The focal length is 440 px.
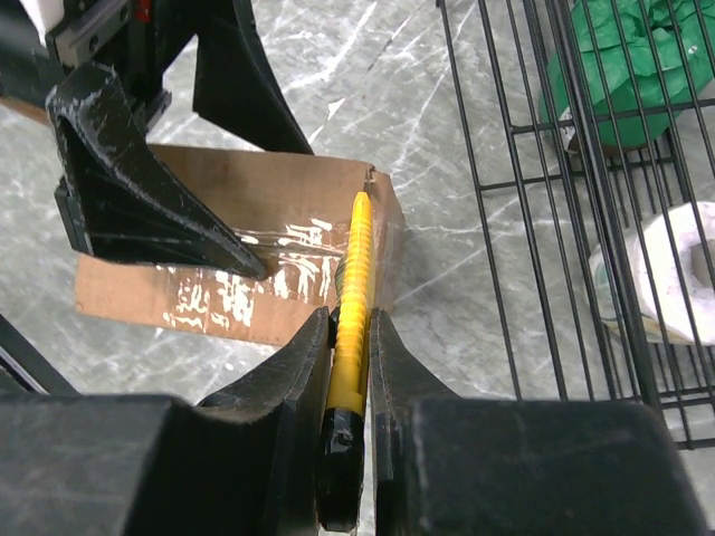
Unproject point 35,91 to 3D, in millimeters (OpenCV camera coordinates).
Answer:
(-130, -69, 171)

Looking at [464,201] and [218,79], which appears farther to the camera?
[464,201]

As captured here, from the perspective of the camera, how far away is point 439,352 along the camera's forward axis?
429mm

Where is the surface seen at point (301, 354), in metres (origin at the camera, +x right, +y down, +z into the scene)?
(-0.015, 0.020, 0.101)

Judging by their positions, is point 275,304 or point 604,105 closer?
point 275,304

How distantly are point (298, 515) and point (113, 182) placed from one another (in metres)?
0.15

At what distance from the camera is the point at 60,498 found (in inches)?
1.17

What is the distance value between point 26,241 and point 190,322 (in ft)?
1.34

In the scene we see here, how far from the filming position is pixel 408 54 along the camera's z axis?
46.4 centimetres

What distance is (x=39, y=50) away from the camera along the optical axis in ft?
0.49

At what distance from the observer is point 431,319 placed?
434 mm

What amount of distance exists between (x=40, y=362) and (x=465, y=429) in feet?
1.96

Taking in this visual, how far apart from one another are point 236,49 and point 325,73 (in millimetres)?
276

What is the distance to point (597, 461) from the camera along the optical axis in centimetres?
3.1

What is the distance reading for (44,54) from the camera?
14.9 cm

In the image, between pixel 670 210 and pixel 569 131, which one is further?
pixel 569 131

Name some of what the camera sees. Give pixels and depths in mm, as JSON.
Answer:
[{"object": "yellow utility knife", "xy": [355, 262], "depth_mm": 142}]

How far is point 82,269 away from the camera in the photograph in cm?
23.8
